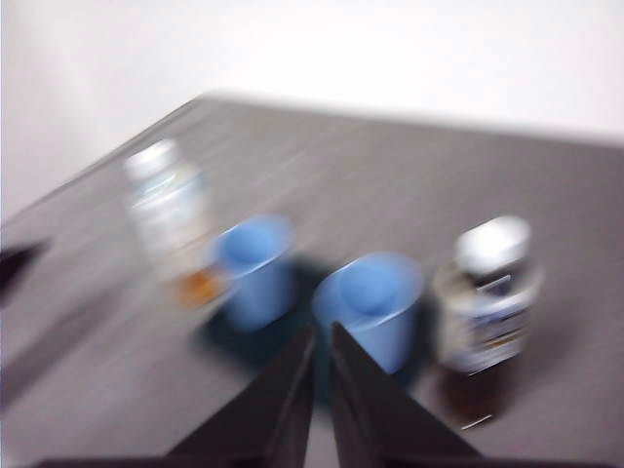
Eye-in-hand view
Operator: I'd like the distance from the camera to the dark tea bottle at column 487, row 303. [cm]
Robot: 31.5
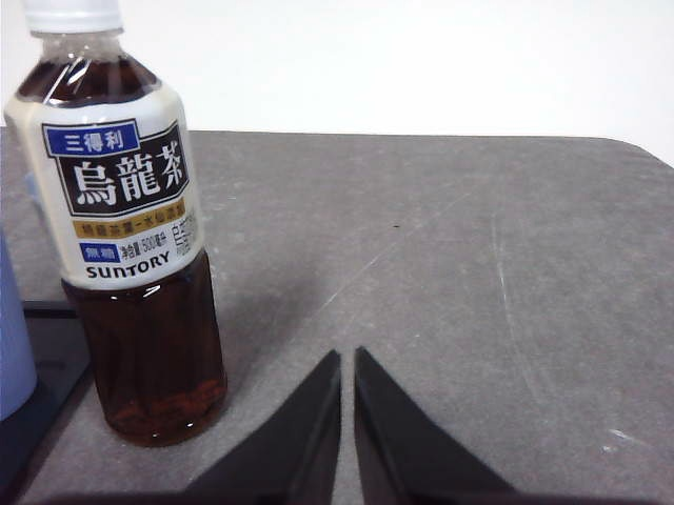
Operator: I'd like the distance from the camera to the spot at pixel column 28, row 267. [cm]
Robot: 38.0
